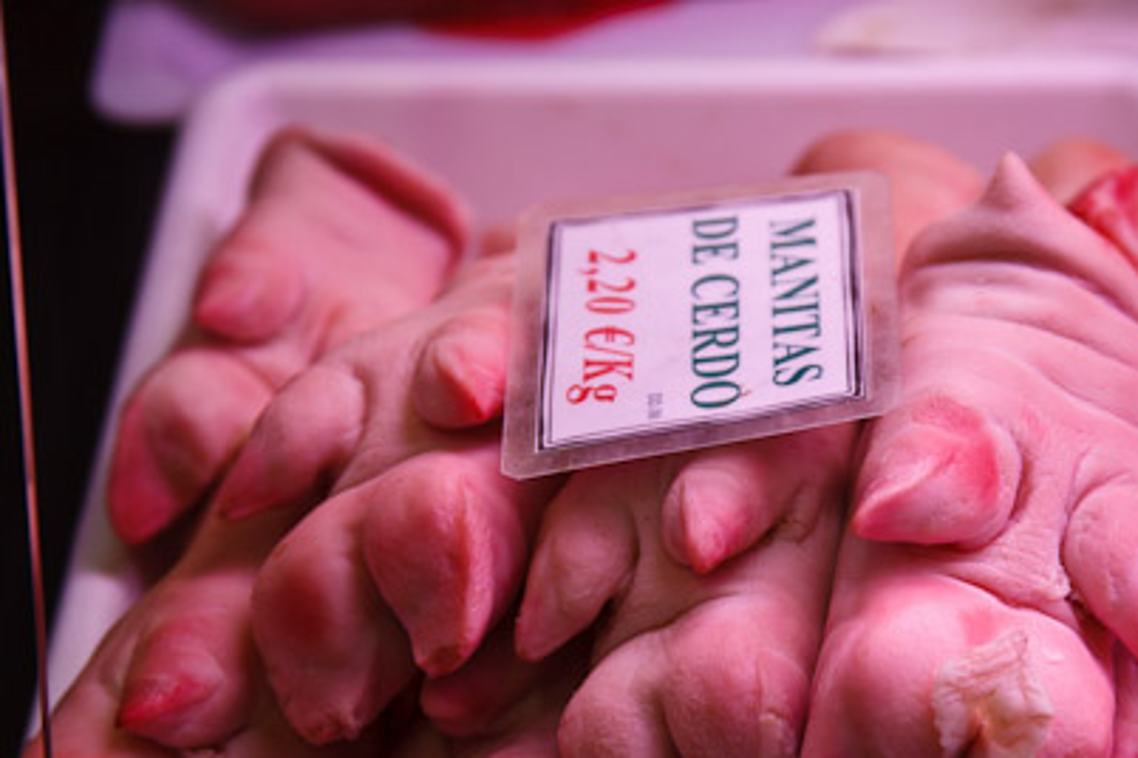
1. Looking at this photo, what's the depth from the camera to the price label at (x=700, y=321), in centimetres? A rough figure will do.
~42 cm
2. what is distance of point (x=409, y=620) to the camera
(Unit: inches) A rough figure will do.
~16 in
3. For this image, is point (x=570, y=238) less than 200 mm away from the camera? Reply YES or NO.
NO
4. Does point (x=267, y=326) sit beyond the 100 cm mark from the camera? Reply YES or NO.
NO
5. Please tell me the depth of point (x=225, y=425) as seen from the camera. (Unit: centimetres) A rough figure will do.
~47 cm
